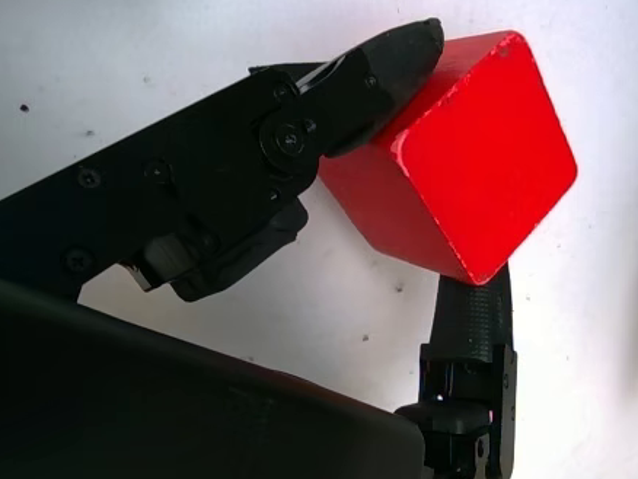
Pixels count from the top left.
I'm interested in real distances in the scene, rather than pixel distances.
What's the distance between pixel (x=372, y=395) and pixel (x=576, y=347)?

122 mm

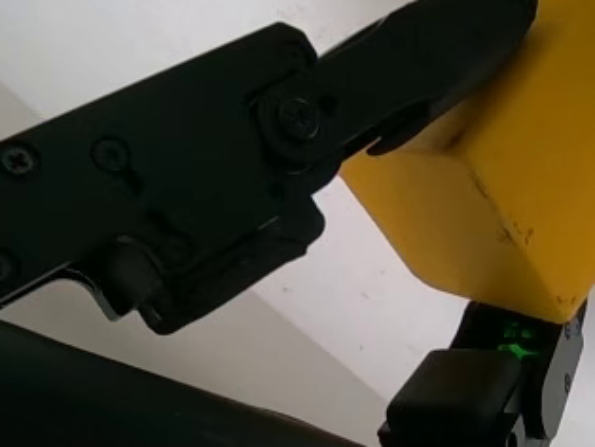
What's the distance between the yellow block seen at (x=527, y=197) and pixel (x=0, y=76)?

634 mm

